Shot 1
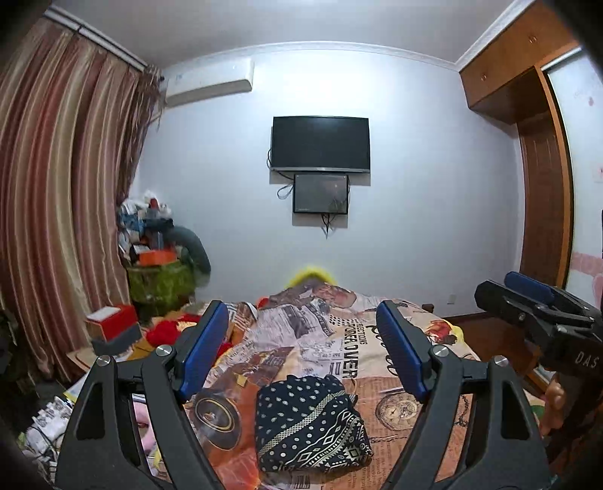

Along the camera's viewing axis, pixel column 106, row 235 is 1.29 m out.
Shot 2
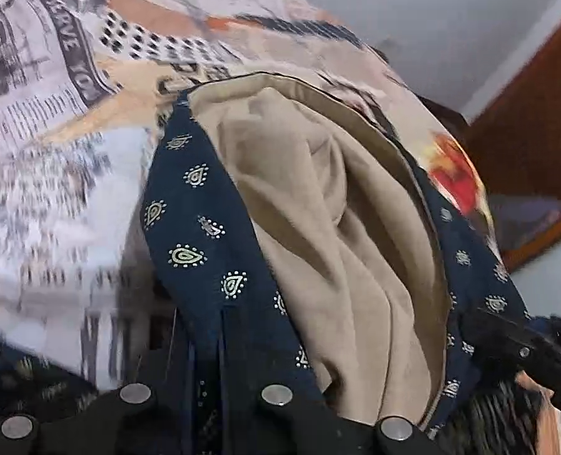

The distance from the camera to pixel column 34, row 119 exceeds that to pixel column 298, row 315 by 0.11 m.
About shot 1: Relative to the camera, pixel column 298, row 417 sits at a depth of 0.34 m.
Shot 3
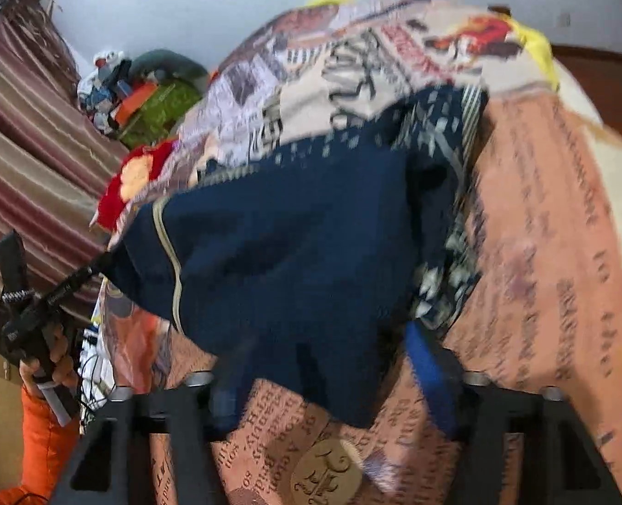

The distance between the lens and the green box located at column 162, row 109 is 1.35 m.
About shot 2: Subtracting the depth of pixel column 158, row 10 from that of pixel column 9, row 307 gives -0.18 m.
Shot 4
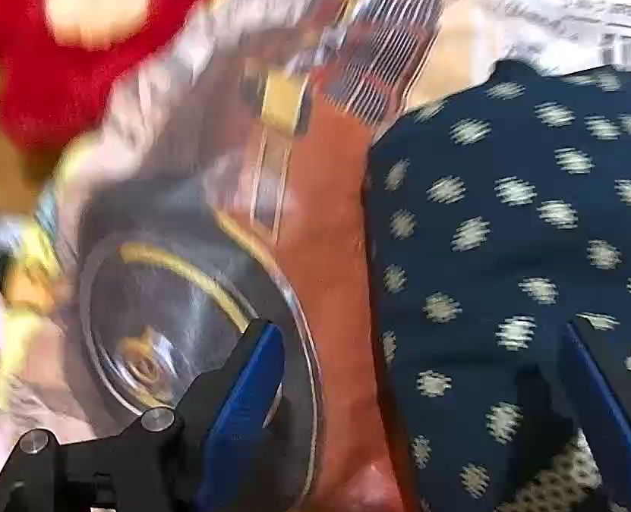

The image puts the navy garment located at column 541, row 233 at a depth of 0.15 m.
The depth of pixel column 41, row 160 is 0.36 m.
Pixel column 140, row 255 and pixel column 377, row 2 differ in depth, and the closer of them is pixel column 140, row 255.
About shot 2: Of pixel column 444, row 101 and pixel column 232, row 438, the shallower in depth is pixel column 232, row 438.
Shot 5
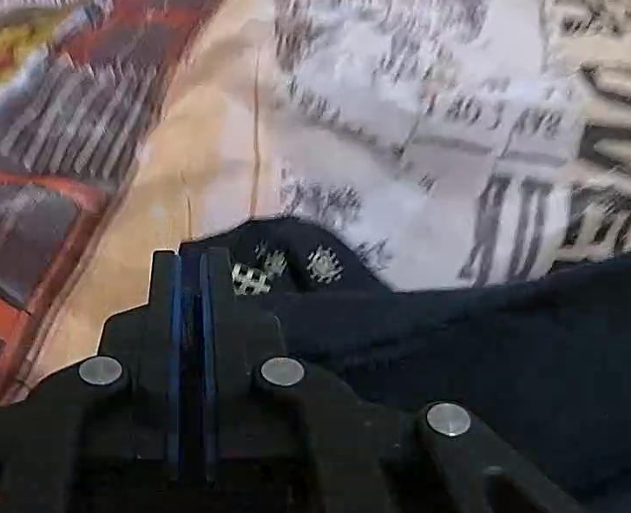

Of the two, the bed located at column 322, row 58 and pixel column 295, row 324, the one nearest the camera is pixel column 295, row 324.
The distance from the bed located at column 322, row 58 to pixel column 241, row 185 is 0.06 m.
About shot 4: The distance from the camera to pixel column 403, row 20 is 0.31 m.
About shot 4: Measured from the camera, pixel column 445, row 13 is 0.31 m away.
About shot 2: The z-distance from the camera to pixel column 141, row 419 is 0.07 m.
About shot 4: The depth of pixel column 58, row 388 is 0.18 m.
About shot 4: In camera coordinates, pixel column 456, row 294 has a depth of 0.16 m.
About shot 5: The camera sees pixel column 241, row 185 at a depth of 0.19 m.
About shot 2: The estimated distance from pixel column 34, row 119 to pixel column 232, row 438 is 0.29 m.
